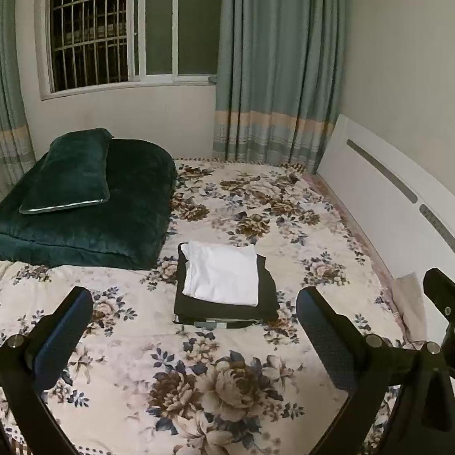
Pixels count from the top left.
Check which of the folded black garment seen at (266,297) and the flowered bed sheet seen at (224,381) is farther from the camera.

My answer is the folded black garment.

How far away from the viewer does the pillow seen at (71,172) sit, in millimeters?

It's 917 mm away.

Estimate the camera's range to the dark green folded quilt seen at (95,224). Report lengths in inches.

It's 32.9 in away.

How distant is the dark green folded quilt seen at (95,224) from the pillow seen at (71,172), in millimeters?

The distance is about 272 mm.

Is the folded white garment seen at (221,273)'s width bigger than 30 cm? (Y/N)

N

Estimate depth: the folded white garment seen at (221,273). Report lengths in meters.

It's roughly 0.693 m from the lens.

